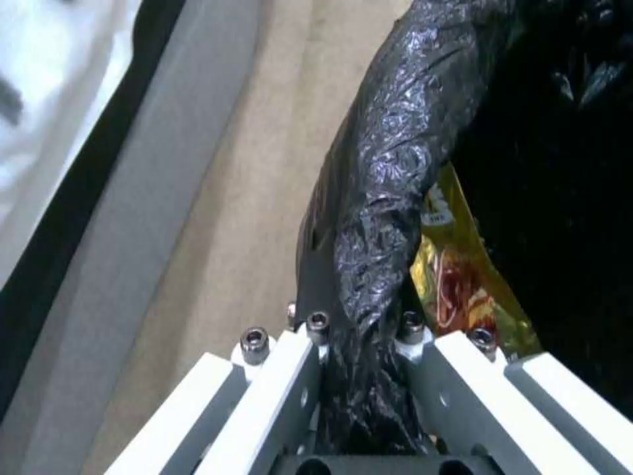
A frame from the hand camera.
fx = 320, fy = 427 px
Under 100 centimeters from the camera, pixel column 213, row 216?
(1) No
(2) Yes

(2) Yes

Under 100 centimeters from the camera, pixel column 278, row 144?
(1) Yes
(2) No

(1) Yes

Under 100 centimeters from the camera, pixel column 173, row 242?
(1) Yes
(2) No

(1) Yes

Under 90 centimeters from the camera, pixel column 135, row 90?
(1) Yes
(2) No

(1) Yes

Under 40 centimeters from the camera, pixel column 26, row 45?
(1) No
(2) Yes

(2) Yes

